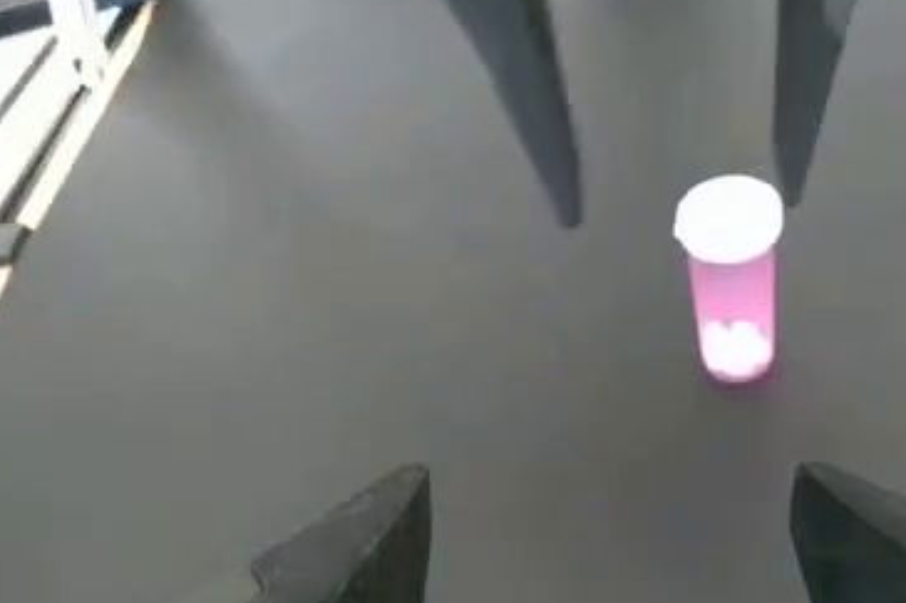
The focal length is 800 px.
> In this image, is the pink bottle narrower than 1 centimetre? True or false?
false
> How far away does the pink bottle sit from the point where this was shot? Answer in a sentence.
In camera coordinates, the pink bottle has a depth of 20.8 centimetres.
